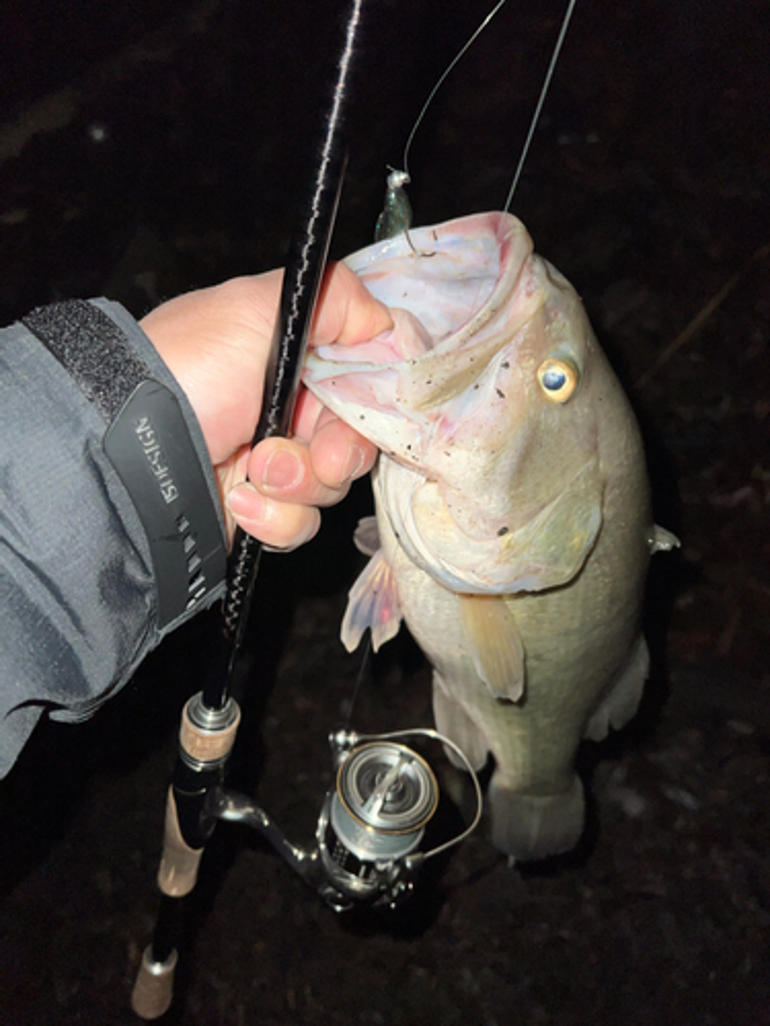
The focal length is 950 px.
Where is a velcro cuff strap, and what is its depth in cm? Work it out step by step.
Pixel: (144, 452)
Opposite edges: (74, 300), (210, 592)
Apparent span = √((210 - 74)² + (592 - 300)²) = 322 px
Actual span ≈ 12.1 cm
Distance = focal length × actual span / apparent span = 950 × 12.1 / 322 = 35.7 cm
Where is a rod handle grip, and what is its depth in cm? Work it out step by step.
Pixel: (155, 985)
Opposite edges: (146, 1018), (150, 944)
Apparent span = √((150 - 146)² + (1018 - 944)²) = 74 px
Actual span ≈ 4.0 cm
Distance = focal length × actual span / apparent span = 950 × 4.0 / 74 = 51.4 cm
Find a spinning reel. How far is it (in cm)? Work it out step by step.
Pixel: (364, 821)
Opposite edges: (286, 860), (471, 766)
Apparent span = √((471 - 286)² + (860 - 766)²) = 208 px
Actual span ≈ 9.7 cm
Distance = focal length × actual span / apparent span = 950 × 9.7 / 208 = 44.3 cm
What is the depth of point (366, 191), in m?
0.561
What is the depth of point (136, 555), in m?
0.372
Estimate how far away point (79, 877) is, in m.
0.669
